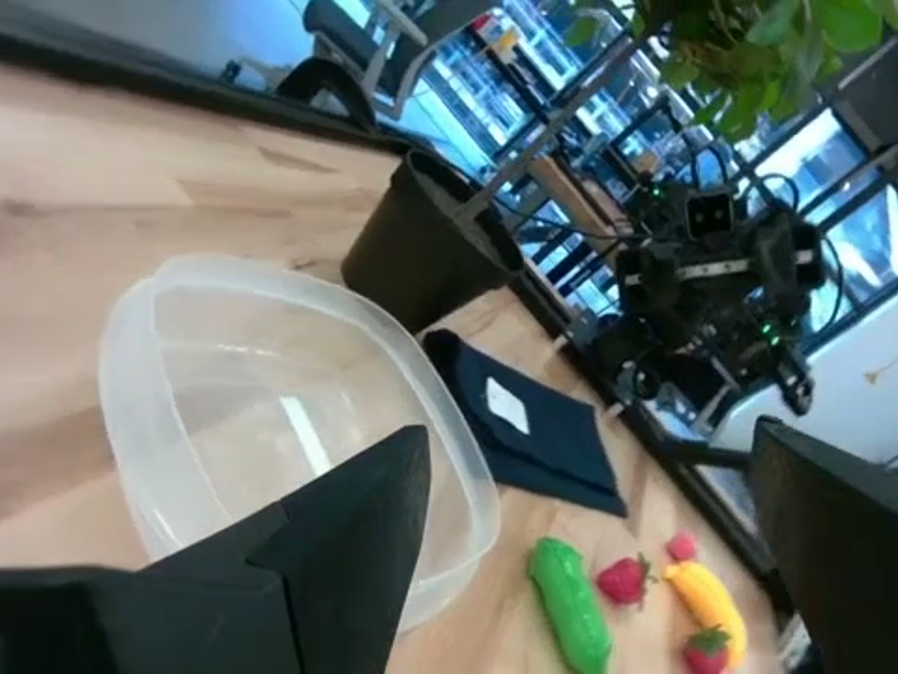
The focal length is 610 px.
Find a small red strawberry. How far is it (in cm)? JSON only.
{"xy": [625, 579], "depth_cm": 44.4}
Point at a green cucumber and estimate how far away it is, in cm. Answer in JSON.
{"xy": [554, 564], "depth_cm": 38.1}
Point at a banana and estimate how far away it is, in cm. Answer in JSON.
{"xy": [704, 596], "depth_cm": 53.9}
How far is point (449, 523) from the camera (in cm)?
31.1
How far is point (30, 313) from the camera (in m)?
0.238
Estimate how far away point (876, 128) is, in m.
4.344
